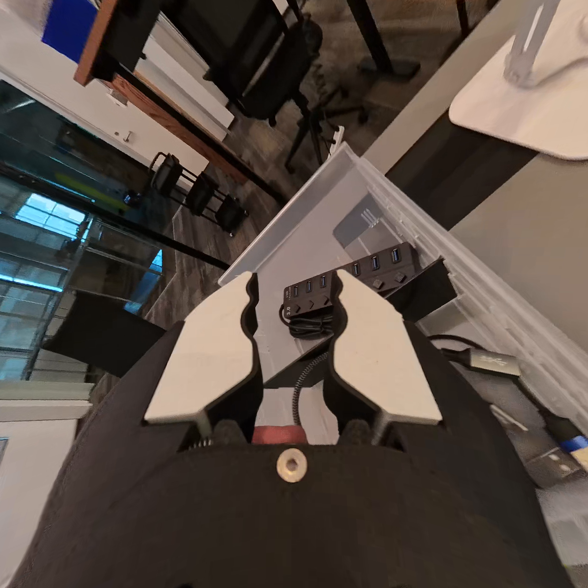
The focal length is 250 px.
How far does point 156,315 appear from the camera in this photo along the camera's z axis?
120.04 inches

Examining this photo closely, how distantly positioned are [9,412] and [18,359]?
83.9 centimetres

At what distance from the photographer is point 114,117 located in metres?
2.805

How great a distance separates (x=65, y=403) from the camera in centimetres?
370.1

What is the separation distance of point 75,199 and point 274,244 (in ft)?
4.497

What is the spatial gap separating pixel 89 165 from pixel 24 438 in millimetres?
3918

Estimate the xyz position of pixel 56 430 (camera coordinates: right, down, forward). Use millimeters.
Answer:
(-3548, 2036, 3690)

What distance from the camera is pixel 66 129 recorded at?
10.349 ft

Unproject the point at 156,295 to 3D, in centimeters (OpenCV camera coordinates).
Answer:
(-181.8, 1.4, 327.3)

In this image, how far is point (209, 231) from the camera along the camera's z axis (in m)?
2.715

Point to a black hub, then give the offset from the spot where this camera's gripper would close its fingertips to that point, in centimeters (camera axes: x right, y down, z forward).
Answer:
(321, 292), offset (3.3, 0.9, 15.6)

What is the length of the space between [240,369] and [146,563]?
1.60 inches

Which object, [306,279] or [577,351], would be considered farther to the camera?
[306,279]

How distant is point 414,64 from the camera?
1.379m

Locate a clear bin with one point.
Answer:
(471, 305)

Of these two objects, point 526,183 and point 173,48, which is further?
point 173,48

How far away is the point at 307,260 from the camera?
0.367m

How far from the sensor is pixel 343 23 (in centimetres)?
213.8

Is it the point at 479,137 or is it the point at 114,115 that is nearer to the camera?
the point at 479,137
